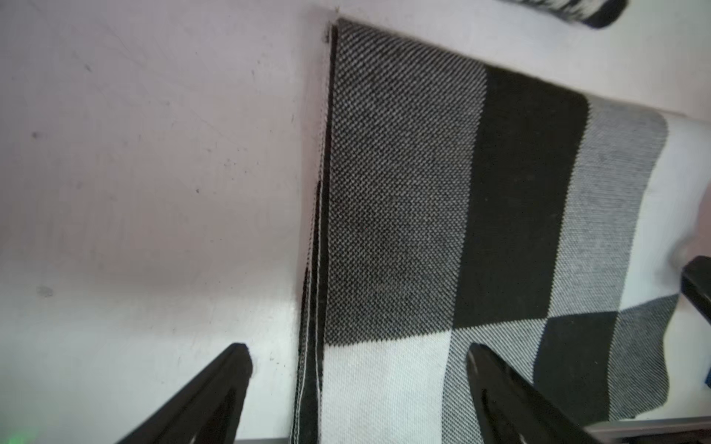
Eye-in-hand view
which one is more distant the spot at (517, 332) or the spot at (510, 104) Comparing the spot at (517, 332) with the spot at (510, 104), the object at greater depth is the spot at (517, 332).
which one is more distant the spot at (621, 121) or the spot at (353, 141) Comparing the spot at (621, 121) with the spot at (353, 141), the object at greater depth is the spot at (621, 121).
which one is more distant the spot at (519, 134) or the spot at (647, 277) Comparing the spot at (519, 134) with the spot at (647, 277), the object at greater depth is the spot at (647, 277).
